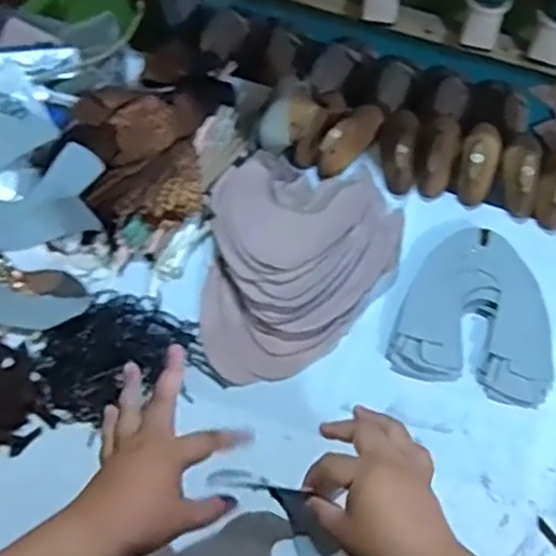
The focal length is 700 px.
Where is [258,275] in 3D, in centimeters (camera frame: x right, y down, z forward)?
(-2.1, -0.3, 80.6)

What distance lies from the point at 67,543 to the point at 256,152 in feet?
1.783

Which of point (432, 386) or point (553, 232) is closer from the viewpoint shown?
point (432, 386)

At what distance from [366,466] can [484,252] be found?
0.388 m

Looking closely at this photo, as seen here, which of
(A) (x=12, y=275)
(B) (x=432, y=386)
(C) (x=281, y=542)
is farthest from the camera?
(A) (x=12, y=275)

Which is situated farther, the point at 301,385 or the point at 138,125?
the point at 138,125

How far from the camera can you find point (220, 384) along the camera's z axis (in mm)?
790

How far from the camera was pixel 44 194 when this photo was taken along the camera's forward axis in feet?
2.855

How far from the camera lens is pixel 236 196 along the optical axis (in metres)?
0.873

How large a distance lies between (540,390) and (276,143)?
43.5 cm

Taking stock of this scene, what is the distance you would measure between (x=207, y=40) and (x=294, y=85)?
0.270 m

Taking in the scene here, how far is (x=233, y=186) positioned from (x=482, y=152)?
31.9 cm

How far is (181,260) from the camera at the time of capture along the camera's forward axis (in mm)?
867

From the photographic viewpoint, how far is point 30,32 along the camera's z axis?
3.403 ft

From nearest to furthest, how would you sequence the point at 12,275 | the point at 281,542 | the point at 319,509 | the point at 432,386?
1. the point at 319,509
2. the point at 281,542
3. the point at 432,386
4. the point at 12,275

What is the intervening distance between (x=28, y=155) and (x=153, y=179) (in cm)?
16.7

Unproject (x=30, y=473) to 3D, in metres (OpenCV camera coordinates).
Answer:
(-0.249, 0.199, 0.761)

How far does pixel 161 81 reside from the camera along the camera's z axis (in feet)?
3.386

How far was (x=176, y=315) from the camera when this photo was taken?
838 millimetres

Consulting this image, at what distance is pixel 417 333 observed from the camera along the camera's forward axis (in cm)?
77.8

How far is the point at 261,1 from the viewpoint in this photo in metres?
1.277

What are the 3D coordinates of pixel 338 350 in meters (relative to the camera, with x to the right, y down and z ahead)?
(0.070, 0.083, 0.798)
